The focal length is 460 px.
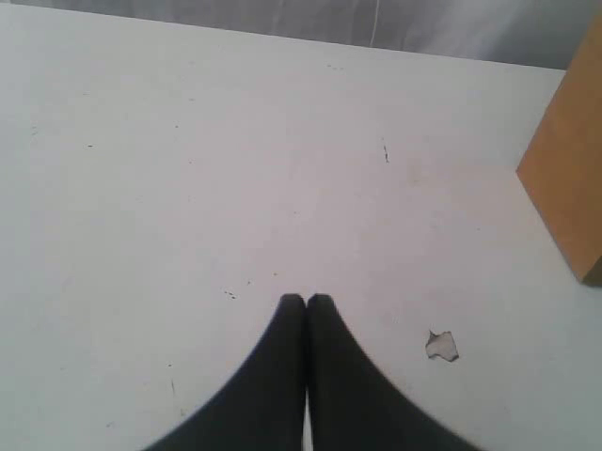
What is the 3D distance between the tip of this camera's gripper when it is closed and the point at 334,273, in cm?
20.7

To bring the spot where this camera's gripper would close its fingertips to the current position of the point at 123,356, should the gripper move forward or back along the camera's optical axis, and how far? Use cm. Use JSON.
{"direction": "forward", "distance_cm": 14.3}

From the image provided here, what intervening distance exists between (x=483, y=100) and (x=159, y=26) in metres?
0.440

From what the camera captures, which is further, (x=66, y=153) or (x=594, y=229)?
(x=66, y=153)

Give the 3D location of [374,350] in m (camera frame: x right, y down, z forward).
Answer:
(0.046, 0.088, 0.280)

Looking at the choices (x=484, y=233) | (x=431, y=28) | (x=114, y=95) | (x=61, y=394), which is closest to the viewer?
(x=61, y=394)

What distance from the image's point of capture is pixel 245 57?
1.946 ft

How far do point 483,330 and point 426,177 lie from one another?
164 mm

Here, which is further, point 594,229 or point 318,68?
point 318,68

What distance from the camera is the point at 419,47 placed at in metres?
0.699

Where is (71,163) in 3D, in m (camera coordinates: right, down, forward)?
(-0.191, -0.034, 0.390)

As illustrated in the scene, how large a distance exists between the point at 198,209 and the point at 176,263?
2.29 inches

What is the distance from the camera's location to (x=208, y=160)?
41.4cm

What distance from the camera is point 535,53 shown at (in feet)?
2.267

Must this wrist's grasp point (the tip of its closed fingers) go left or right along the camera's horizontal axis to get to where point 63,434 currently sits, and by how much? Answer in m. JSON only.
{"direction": "left", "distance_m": 0.117}

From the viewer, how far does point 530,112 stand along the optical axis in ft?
1.778

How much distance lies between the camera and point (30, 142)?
0.408 meters

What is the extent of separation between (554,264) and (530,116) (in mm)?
241

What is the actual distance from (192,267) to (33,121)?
0.242 m

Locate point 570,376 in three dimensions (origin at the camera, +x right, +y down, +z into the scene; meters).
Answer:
(0.163, 0.103, 0.280)

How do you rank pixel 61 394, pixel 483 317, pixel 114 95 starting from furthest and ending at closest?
pixel 114 95, pixel 483 317, pixel 61 394

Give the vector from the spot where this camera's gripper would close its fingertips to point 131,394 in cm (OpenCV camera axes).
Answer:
(-9.1, 6.9, 12.8)

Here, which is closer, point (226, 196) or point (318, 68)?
point (226, 196)

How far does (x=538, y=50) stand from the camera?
68.7 centimetres

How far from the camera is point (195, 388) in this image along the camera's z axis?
25.2cm

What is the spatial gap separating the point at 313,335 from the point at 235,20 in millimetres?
678

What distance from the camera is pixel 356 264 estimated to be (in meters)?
0.333
